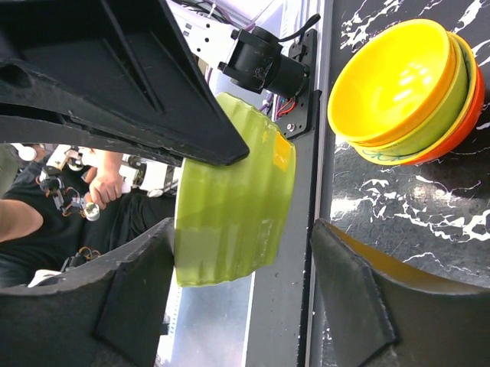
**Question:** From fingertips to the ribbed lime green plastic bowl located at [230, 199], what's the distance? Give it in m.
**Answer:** Approximately 0.030 meters.

